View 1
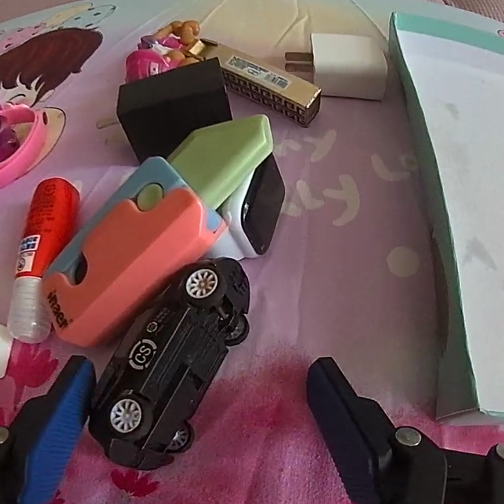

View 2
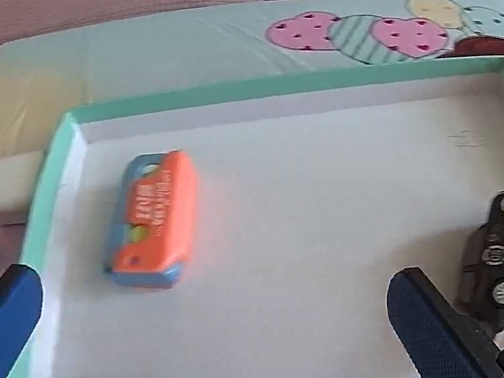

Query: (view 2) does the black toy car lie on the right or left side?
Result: Right
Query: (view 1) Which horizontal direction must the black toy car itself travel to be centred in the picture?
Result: Right
